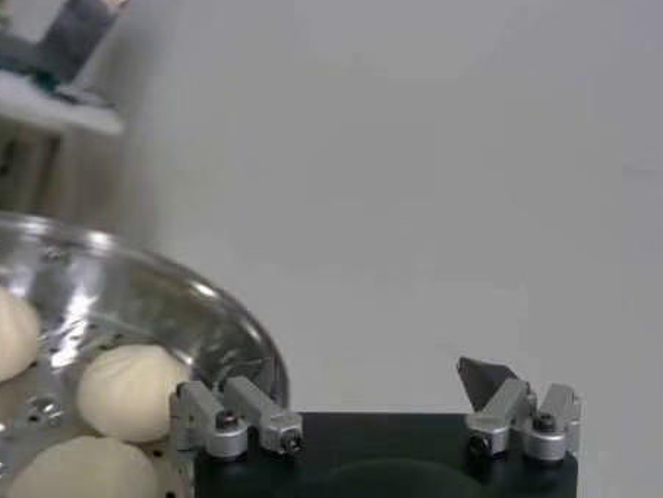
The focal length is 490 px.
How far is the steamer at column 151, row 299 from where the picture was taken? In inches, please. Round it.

17in

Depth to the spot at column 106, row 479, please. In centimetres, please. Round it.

23cm

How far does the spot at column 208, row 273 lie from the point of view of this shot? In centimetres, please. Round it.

84cm

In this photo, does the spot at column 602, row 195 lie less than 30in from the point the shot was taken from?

yes

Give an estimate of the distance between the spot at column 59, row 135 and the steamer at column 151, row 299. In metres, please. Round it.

1.38m

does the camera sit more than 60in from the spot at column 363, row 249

no

